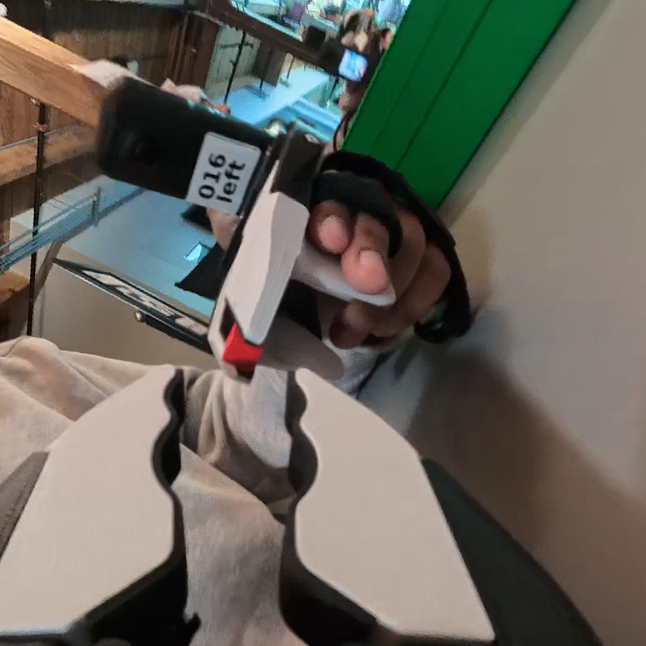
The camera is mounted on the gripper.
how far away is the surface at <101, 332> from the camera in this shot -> ~4.557 m
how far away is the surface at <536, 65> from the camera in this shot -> ~0.421 m
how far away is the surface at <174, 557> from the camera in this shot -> ~0.065 m
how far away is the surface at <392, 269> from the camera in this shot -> ~0.220 m
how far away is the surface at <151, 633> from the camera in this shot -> ~0.063 m
